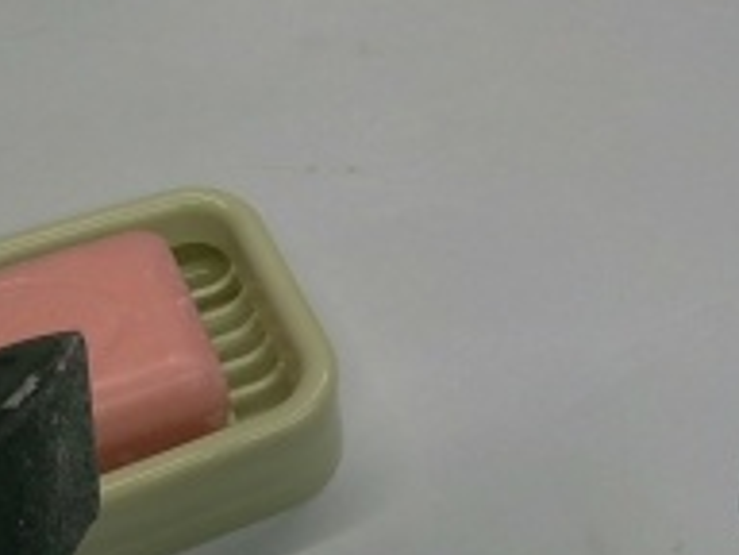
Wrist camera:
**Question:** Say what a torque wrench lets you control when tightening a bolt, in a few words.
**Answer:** How much torque is applied

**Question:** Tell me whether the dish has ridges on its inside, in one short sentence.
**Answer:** Yes, the dish has ridges on its inside.

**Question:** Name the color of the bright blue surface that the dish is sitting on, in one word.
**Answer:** Gray

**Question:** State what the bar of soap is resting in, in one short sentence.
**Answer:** The bar of soap is resting in a soap dish.

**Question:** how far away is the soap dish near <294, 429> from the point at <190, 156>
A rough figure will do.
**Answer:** 5in

